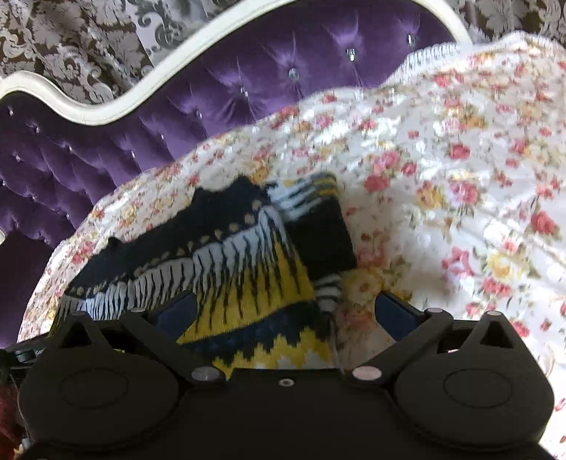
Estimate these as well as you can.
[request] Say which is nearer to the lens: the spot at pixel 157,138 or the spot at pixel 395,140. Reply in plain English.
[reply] In this photo, of the spot at pixel 157,138 and the spot at pixel 395,140, the one closer to the camera is the spot at pixel 395,140.
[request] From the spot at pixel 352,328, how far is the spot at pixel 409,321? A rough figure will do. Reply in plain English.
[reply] The actual distance between the spot at pixel 352,328 and the spot at pixel 409,321 is close to 7 cm.
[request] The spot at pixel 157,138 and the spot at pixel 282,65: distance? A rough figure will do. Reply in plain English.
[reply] A string stretched from the spot at pixel 157,138 to the spot at pixel 282,65 would measure 28 cm.
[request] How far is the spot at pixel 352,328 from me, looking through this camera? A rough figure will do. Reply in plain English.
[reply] Relative to the camera, the spot at pixel 352,328 sits at a depth of 16 cm.
